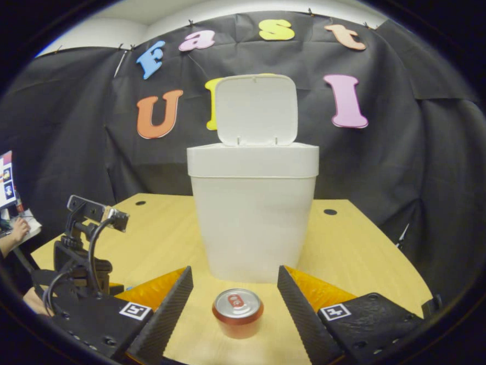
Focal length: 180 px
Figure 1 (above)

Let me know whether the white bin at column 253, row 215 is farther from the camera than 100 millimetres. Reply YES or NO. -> YES
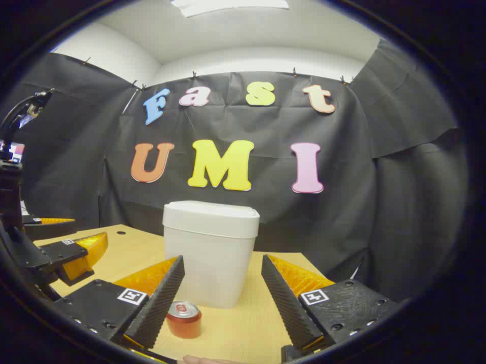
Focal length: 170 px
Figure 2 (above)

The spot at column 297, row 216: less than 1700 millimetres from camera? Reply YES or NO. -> YES
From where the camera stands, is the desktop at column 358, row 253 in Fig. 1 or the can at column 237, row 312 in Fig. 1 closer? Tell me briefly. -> It looks like the can is nearer.
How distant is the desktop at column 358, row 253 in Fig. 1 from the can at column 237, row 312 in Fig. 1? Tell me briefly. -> The distance is about 377 millimetres.
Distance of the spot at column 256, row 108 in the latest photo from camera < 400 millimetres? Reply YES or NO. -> NO
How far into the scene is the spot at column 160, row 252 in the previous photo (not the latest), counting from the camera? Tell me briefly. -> I'd say 400 millimetres.
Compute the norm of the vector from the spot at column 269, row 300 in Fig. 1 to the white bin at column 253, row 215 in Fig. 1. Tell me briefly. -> Looks like 193 millimetres.
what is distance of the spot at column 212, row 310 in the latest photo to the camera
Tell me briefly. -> Somewhere near 262 millimetres.
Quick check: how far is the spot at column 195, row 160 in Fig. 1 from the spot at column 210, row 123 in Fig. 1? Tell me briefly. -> Best guess: 607 millimetres.
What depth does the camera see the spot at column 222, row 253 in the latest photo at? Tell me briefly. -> Depth: 279 millimetres.
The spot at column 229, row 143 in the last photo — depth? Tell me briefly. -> It's 871 millimetres away.
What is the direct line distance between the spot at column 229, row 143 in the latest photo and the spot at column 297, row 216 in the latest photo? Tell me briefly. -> My estimate is 569 millimetres.
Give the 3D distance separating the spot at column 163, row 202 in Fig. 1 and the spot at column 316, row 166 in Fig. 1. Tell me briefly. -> Just about 723 millimetres.
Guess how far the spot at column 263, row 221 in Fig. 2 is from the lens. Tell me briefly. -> I'd estimate 791 millimetres.
